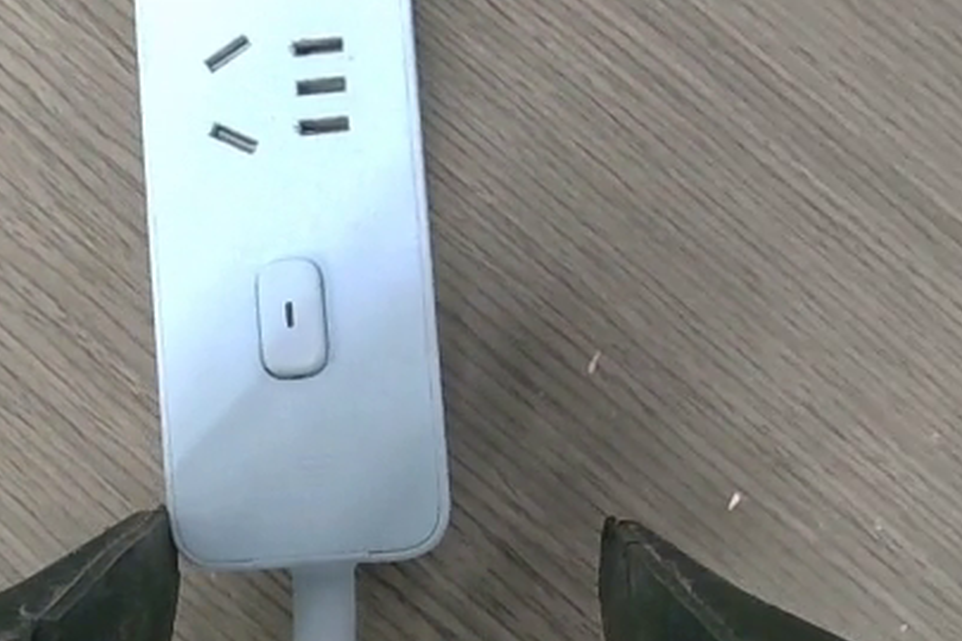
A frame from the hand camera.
<question>Distance from the jaw tips to the small white socket strip at x=276, y=65 along the approach axis? No need to be exact.</question>
<answer>The small white socket strip at x=276, y=65: 5 centimeters.</answer>
<question>Is the gripper more to the left than the small white socket strip at x=276, y=65 is? (Y/N)</question>
<answer>N.</answer>
